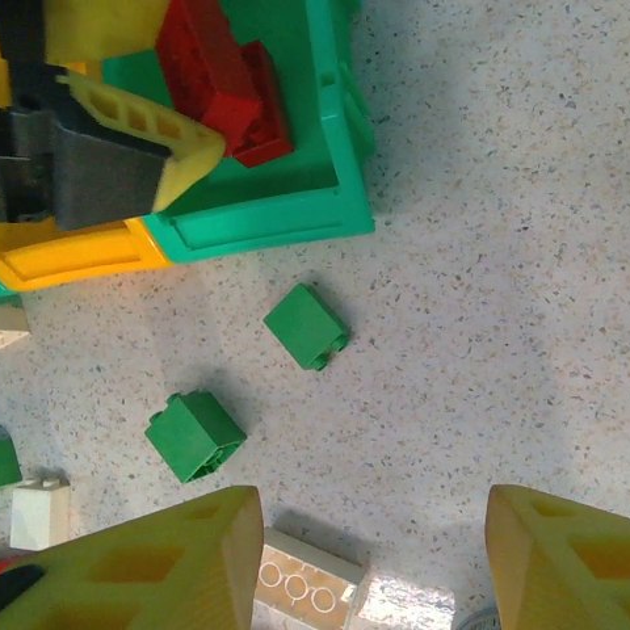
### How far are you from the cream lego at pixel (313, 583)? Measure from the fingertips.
It's 0.207 meters.

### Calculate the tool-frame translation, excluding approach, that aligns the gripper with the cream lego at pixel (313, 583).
Move 0.030 meters left and 0.171 meters down.

